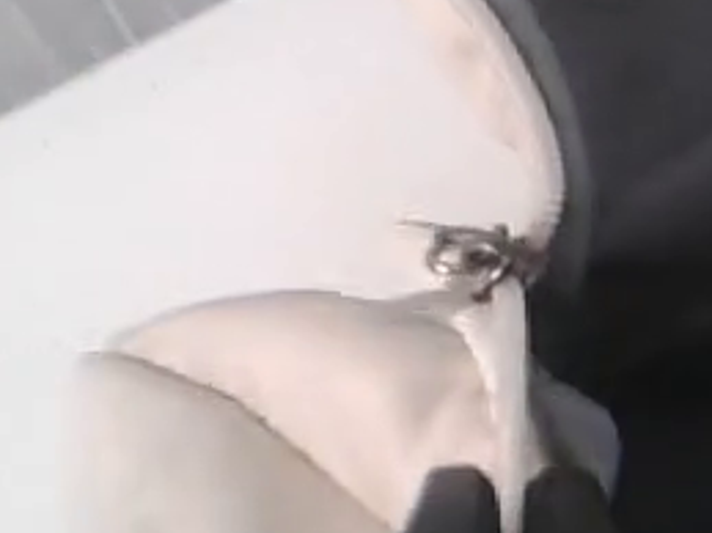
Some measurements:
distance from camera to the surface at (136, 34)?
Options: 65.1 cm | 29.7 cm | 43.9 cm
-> 65.1 cm
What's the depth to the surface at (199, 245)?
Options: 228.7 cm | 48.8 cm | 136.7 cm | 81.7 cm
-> 48.8 cm
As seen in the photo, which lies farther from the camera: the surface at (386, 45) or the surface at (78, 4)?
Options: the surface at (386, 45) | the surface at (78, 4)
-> the surface at (78, 4)
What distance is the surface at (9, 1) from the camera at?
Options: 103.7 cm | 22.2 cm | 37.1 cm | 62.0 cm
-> 62.0 cm
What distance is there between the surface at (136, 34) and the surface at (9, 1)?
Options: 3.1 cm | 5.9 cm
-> 5.9 cm
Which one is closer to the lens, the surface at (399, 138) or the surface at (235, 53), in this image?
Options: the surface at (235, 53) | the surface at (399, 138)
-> the surface at (399, 138)
